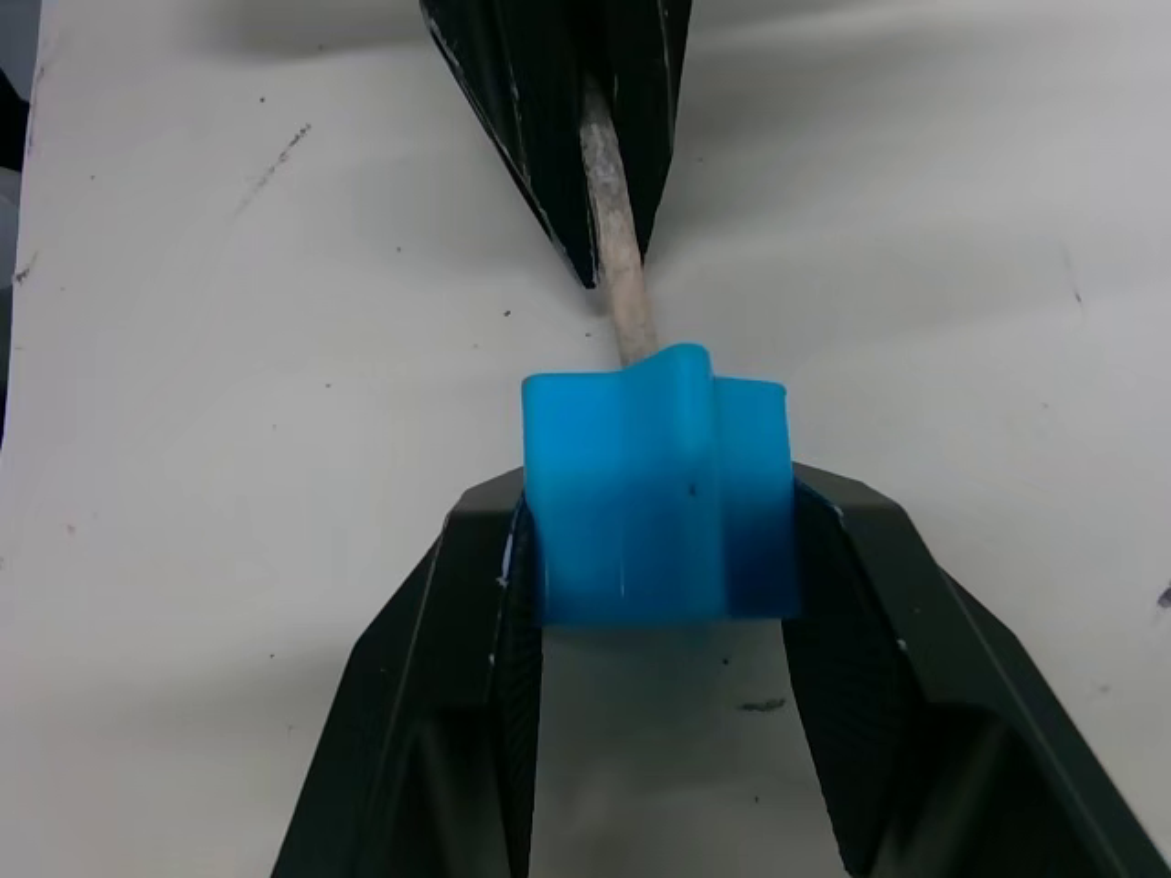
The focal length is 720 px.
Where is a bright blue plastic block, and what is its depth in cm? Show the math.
Position in the image: (655, 461)
Opposite edges: (652, 357), (666, 622)
Span in pixels = sqrt((666 - 652)**2 + (622 - 357)**2) = 265 px
Physical span ~ 2.8 cm
Distance from the camera = focal length * physical span / span in pixels = 720 * 2.8 / 265 = 7.6 cm
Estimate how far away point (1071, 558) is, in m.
0.101
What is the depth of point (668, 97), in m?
0.093
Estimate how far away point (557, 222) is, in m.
0.098
